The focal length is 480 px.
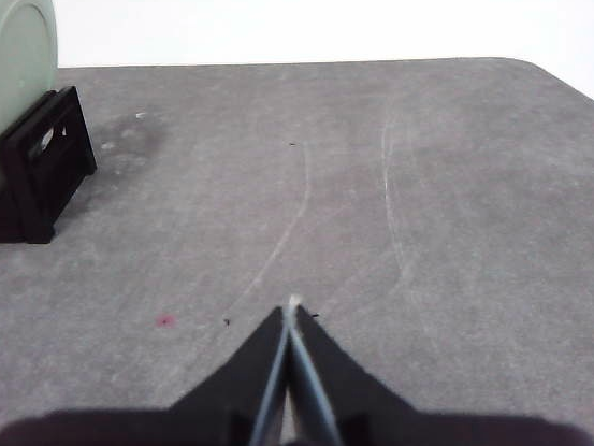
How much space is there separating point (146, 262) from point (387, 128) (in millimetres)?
302

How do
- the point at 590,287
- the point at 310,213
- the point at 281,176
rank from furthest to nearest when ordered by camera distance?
the point at 281,176 → the point at 310,213 → the point at 590,287

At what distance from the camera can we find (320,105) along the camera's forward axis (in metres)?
0.57

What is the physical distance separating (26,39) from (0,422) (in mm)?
248

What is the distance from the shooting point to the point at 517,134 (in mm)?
504

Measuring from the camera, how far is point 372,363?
0.26m

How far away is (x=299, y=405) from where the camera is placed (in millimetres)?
106

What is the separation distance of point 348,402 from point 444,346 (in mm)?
209

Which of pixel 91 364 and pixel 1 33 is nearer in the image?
pixel 91 364

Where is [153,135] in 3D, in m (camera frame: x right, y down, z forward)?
(-0.150, -0.091, 0.503)

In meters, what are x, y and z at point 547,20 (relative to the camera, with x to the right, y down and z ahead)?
(0.350, -0.283, 0.685)

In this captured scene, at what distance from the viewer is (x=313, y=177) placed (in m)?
0.43

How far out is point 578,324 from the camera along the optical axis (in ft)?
0.94

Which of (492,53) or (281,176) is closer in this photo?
(281,176)

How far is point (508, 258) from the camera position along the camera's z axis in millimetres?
336

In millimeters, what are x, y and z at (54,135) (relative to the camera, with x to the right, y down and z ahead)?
(-187, -67, 373)

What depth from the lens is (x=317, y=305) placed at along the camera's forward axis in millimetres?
299

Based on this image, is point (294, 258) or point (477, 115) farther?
point (477, 115)

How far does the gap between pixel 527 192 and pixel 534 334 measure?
165mm

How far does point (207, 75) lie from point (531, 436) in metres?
0.67

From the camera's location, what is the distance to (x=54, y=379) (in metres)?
0.25

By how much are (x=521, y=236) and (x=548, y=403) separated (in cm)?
14.4

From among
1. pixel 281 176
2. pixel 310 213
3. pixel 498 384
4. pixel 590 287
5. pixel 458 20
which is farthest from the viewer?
pixel 458 20
